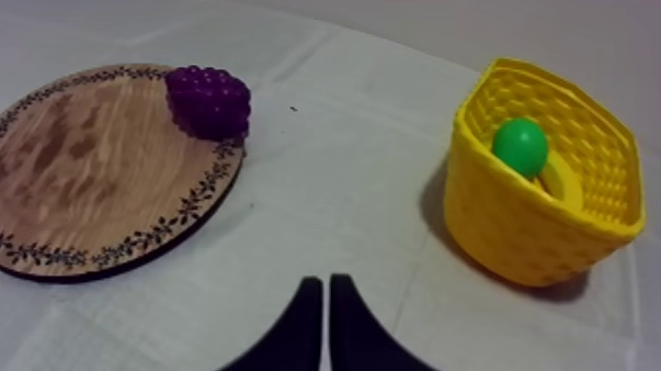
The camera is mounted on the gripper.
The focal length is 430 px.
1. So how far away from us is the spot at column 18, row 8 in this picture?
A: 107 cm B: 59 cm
B
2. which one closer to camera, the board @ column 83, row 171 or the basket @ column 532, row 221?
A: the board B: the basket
B
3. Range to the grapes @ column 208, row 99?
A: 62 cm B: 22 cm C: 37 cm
C
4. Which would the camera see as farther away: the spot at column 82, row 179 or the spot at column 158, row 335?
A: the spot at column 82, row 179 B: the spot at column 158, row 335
A
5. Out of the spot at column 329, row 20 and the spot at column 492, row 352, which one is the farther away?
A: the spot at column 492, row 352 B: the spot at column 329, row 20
B
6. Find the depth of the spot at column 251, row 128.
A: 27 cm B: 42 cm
B
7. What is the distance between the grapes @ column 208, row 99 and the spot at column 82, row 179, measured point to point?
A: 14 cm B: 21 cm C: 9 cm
A
